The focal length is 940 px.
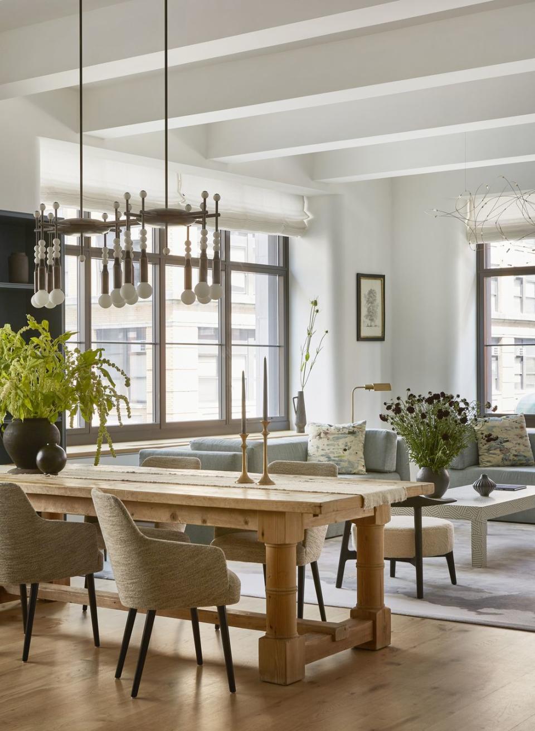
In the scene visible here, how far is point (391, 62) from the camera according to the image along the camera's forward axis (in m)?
5.43

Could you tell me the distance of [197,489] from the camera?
157 inches

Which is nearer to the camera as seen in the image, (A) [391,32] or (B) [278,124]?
(A) [391,32]

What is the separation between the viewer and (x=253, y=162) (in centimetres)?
802

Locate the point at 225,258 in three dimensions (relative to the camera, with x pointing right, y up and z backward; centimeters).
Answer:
(-38, 96, -839)

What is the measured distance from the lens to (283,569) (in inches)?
144

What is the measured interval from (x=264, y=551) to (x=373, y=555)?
0.54 metres

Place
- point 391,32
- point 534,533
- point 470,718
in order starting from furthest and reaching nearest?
point 534,533 → point 391,32 → point 470,718

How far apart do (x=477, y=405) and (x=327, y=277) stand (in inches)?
110

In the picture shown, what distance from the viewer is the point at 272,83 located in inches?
235

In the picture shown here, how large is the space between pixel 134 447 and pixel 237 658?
321 centimetres

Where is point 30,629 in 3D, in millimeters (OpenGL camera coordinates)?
(-995, -1108, -3943)

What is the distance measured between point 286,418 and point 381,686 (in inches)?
213

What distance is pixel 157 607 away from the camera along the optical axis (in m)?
3.51

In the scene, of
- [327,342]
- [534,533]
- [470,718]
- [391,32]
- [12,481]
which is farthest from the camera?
[327,342]

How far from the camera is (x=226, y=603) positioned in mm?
3543

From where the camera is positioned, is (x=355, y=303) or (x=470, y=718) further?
(x=355, y=303)

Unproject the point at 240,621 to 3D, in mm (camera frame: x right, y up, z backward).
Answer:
(-113, -1069, -3920)

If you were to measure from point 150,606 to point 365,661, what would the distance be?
1.00 metres

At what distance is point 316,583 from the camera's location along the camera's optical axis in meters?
4.51

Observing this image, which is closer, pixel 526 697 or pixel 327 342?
pixel 526 697

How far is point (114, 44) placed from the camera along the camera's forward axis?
5.05 m

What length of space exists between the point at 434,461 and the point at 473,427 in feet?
3.45
